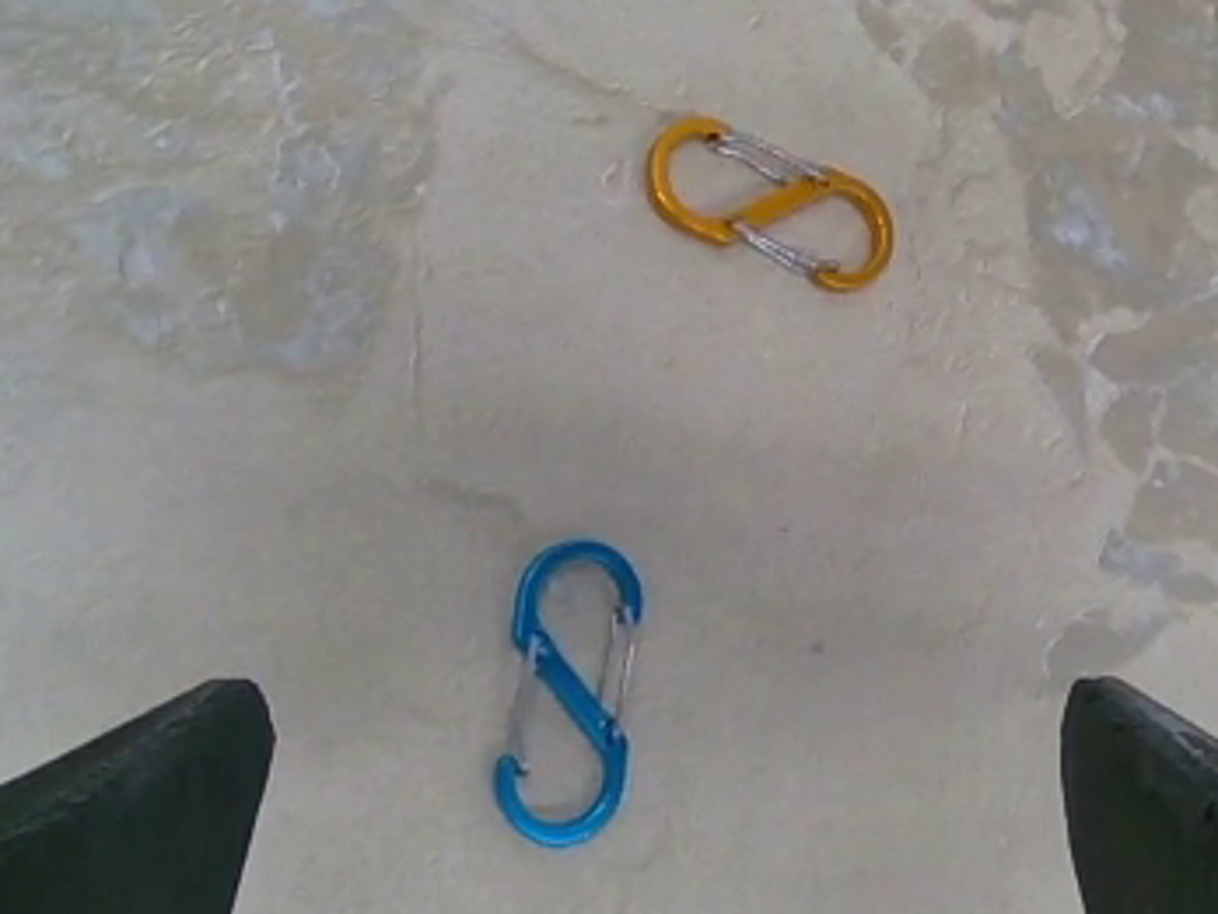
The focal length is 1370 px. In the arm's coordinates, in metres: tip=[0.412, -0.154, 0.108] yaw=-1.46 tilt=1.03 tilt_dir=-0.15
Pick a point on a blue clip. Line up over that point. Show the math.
Blue clip: at (596, 716)
Where the gripper would land: (471, 700)
Error right in the image ≈ 0.022 m
Error up in the image ≈ -0.003 m
Image right, in the arm's axes = (cos(yaw), sin(yaw)) = (cos(-1.46), sin(-1.46)) = (0.111, -0.994)
Image up, in the arm's axes = (-sin(yaw), cos(yaw)) = (0.994, 0.111)
Move = error right * image right + error up * image up = 0.022 * (0.111, -0.994) + (-0.003) * (0.994, 0.111) = (-0.001, -0.022) m
Target = tip + move = (0.412, -0.154) + (-0.001, -0.022) = (0.411, -0.176) m
Distance to move = sqrt((-0.001)^2 + (-0.022)^2) = 0.022 m
Lined up before the move (within 0.02 m)? 0.022 >= 0.02, so no
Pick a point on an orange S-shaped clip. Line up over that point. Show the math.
Orange S-shaped clip: at (806, 187)
Where the gripper would land: (471, 700)
Error right in the image ≈ 0.061 m
Error up in the image ≈ 0.097 m
Image right, in the arm's axes = (cos(yaw), sin(yaw)) = (cos(-1.46), sin(-1.46)) = (0.111, -0.994)
Image up, in the arm's axes = (-sin(yaw), cos(yaw)) = (0.994, 0.111)
Move = error right * image right + error up * image up = 0.061 * (0.111, -0.994) + 0.097 * (0.994, 0.111) = (0.103, -0.050) m
Target = tip + move = (0.412, -0.154) + (0.103, -0.050) = (0.515, -0.204) m
Distance to move = sqrt(0.103^2 + (-0.050)^2) = 0.114 m
Lined up before the move (within 0.02 m)? 0.114 >= 0.02, so no
